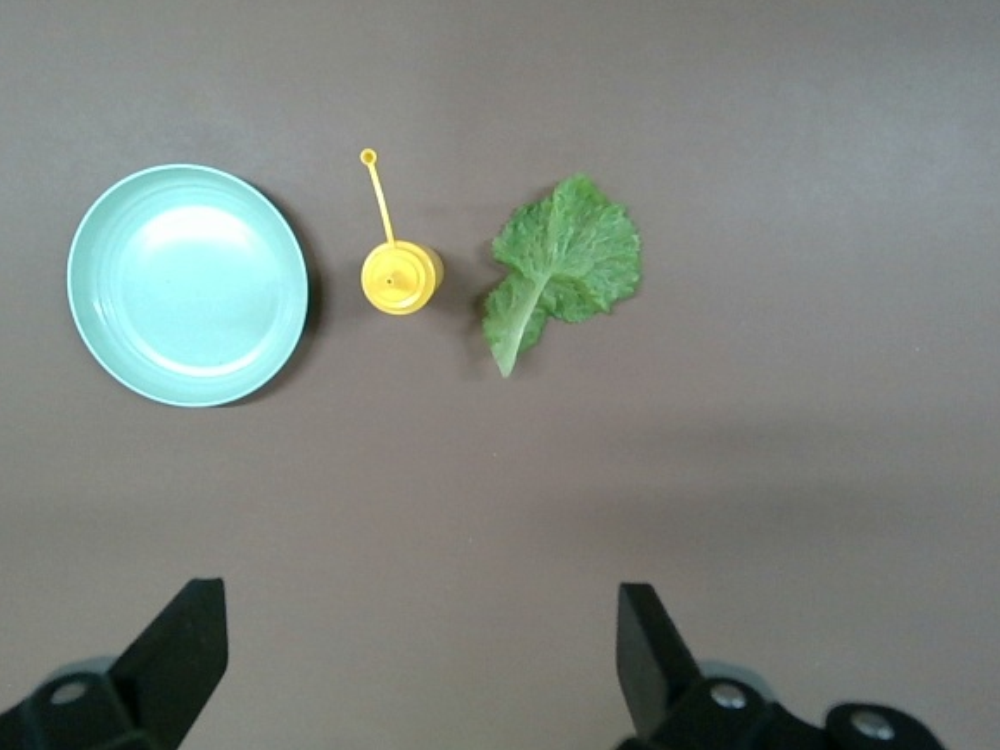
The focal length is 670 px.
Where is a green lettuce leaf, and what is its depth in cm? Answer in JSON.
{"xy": [569, 247], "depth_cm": 54.7}
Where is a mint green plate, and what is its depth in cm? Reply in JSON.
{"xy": [185, 261], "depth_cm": 56.3}
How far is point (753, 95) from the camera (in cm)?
54.8
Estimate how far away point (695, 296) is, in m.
0.571
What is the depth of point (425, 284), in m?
0.428
